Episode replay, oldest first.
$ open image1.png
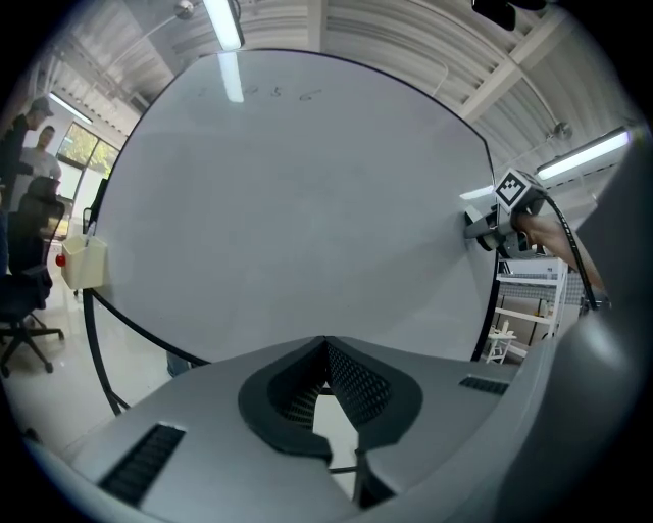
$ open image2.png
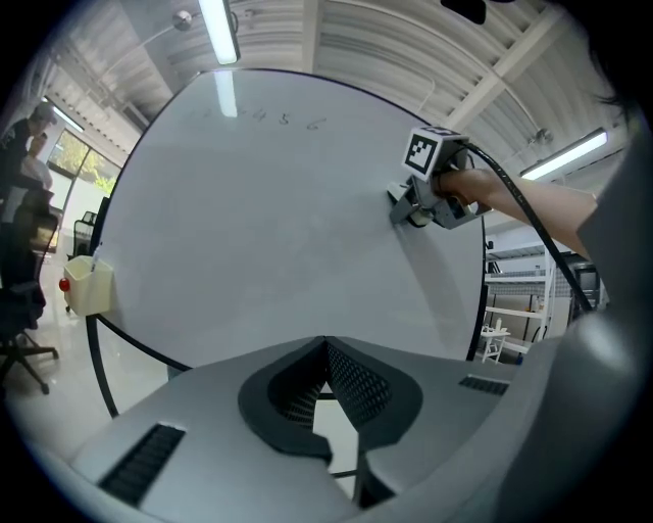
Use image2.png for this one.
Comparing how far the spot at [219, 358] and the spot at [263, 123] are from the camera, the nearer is the spot at [219, 358].
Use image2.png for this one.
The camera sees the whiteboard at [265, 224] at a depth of 26.7 cm.
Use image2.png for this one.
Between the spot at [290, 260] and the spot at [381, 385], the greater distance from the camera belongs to the spot at [290, 260].
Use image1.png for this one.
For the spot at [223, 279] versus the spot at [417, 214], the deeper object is the spot at [417, 214].
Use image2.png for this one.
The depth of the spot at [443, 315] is 34.0 cm.
